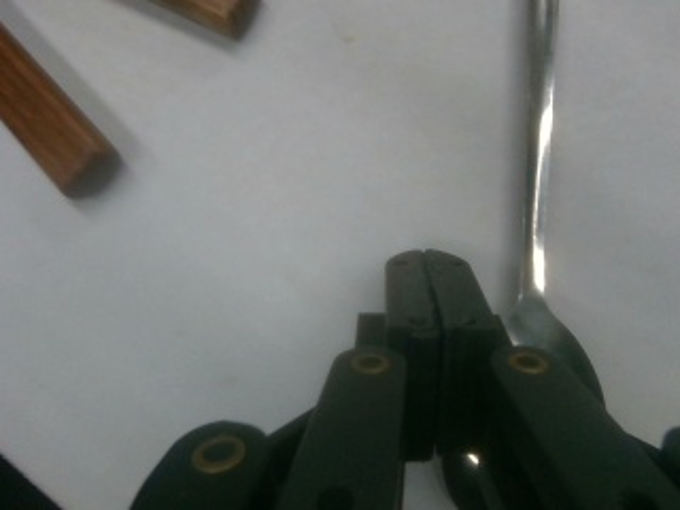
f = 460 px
Tell me which of the surface at 311,35 and the surface at 598,466 is more distant from the lens.
=> surface at 311,35
Between the spoon at 538,192 and the surface at 445,483, what's the distance? Report lengths in cm. Number only.
=> 7.4
Which one is closer up, the surface at 151,445 or the surface at 445,483?
=> surface at 445,483
